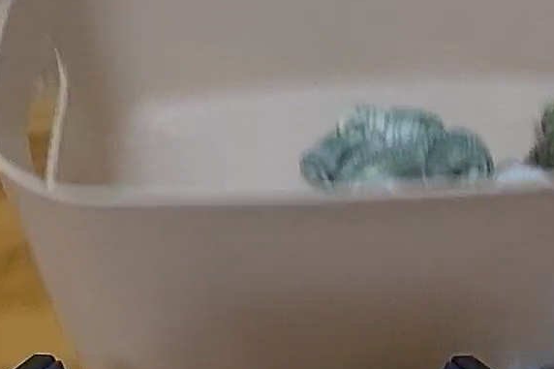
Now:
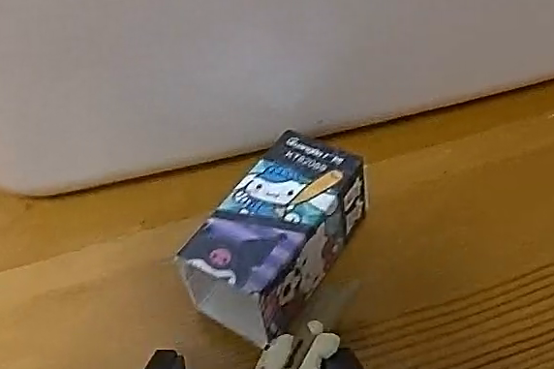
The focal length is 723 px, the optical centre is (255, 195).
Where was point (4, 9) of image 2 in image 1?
[156, 309]
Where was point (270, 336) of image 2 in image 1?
out of view
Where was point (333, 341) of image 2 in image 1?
out of view
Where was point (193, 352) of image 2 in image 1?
out of view
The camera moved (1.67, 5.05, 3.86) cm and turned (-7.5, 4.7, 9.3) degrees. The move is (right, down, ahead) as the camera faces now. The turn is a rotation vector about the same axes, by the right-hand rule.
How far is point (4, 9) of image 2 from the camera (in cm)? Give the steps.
In image 1: (156, 309)
Lens distortion: too large to triangulate
Depth by eye ≈ 14.5 cm
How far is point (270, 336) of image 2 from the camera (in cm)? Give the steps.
In image 1: out of view, so can't triangulate
Depth by eye ≈ 17.0 cm
